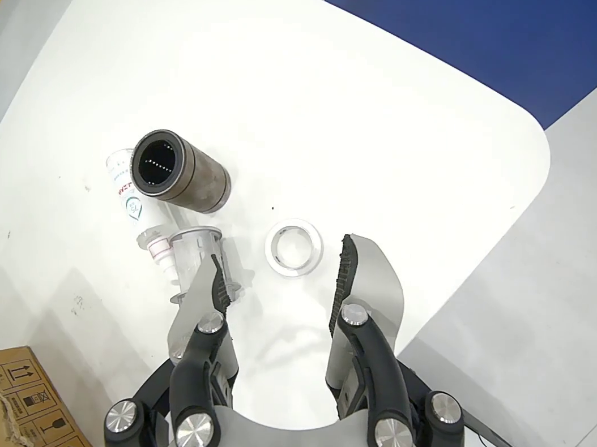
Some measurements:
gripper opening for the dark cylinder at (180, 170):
0.048 m
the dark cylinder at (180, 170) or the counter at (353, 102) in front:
the dark cylinder
